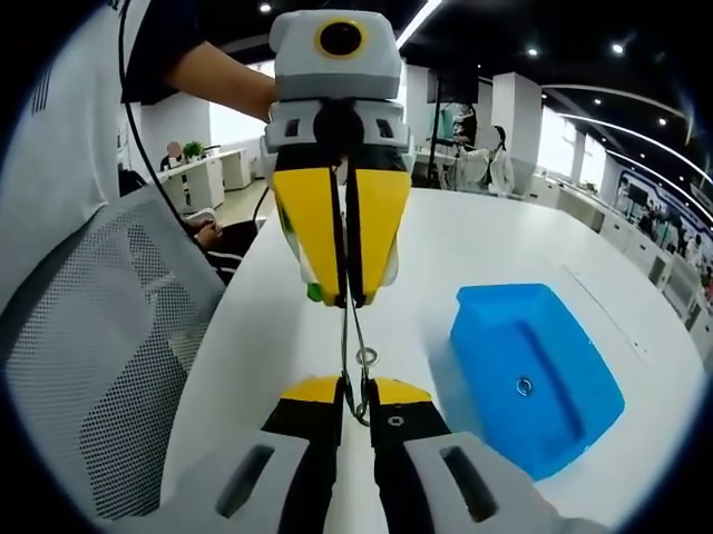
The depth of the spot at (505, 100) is 2604 mm.
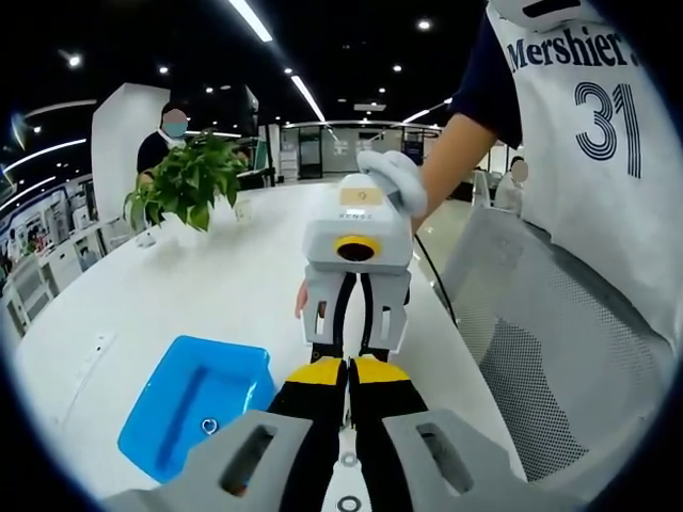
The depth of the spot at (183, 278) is 410 mm.
